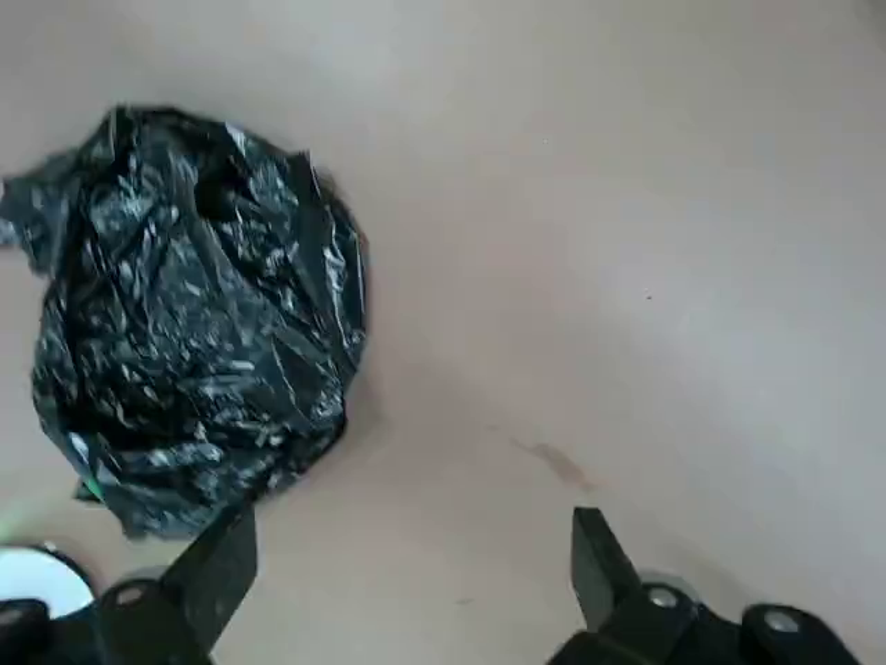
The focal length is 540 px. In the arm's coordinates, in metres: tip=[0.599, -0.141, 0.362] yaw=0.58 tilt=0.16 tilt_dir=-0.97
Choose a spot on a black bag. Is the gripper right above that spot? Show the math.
Black bag: at (201, 259)
Spot straight below the gripper: (441, 284)
Offset right in the image ≈ -0.188 m
Offset up in the image ≈ 0.036 m
Image right, in the arm's axes = (cos(yaw), sin(yaw)) = (cos(0.58), sin(0.58)) = (0.836, 0.548)
Image up, in the arm's axes = (-sin(yaw), cos(yaw)) = (-0.548, 0.836)
Move = offset right × image right + offset up × image up = -0.188 × (0.836, 0.548) + 0.036 × (-0.548, 0.836) = (-0.177, -0.073) m
Goal = tip + move = (0.599, -0.141) + (-0.177, -0.073) = (0.422, -0.214) m
Length of the move = √((-0.177)² + (-0.073)²) = 0.191 m
Lined up (within 0.02 m)? 0.191 ≥ 0.02, so no
